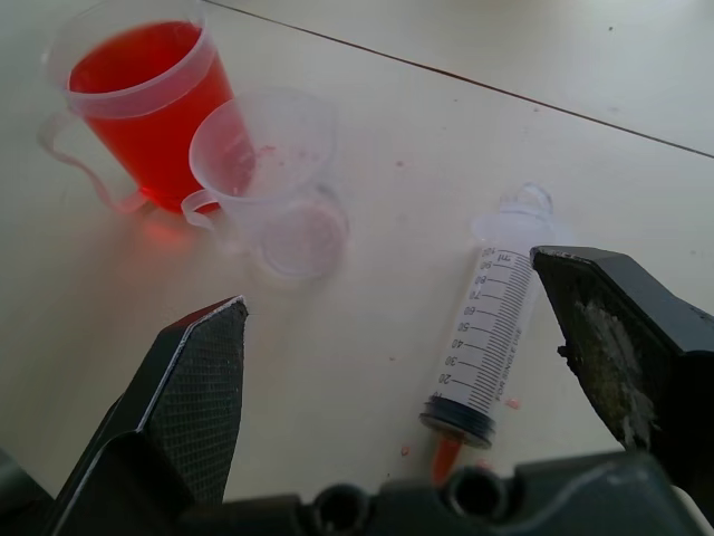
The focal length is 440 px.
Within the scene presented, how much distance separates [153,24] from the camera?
0.252m

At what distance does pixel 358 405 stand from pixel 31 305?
8.34 inches

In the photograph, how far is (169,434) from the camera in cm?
6.3

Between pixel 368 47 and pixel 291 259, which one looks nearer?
pixel 291 259

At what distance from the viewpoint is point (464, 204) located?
0.909ft

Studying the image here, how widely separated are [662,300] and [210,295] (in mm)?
235

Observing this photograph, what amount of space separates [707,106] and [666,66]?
0.048 m

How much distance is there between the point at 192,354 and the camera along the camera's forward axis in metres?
0.074

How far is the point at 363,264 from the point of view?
10.31 inches

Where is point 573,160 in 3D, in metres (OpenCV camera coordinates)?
(0.149, -0.072, 0.293)

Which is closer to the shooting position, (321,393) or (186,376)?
(186,376)

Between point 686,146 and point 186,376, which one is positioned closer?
point 186,376

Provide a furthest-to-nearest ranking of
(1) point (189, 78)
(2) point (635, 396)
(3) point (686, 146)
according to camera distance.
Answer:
(3) point (686, 146) → (1) point (189, 78) → (2) point (635, 396)

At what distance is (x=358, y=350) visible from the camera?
0.236 metres

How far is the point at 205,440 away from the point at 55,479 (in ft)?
0.687

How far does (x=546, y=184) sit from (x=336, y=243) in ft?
0.465

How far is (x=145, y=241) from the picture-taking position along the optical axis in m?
0.281

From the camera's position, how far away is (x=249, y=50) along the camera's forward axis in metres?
0.369

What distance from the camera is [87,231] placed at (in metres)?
0.287

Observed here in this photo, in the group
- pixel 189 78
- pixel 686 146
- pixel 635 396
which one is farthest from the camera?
pixel 686 146

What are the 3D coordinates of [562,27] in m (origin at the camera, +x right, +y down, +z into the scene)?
(0.177, -0.203, 0.364)

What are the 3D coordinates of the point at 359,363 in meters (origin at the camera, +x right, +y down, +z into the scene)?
(0.004, 0.051, 0.232)

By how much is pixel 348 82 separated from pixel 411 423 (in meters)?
0.259
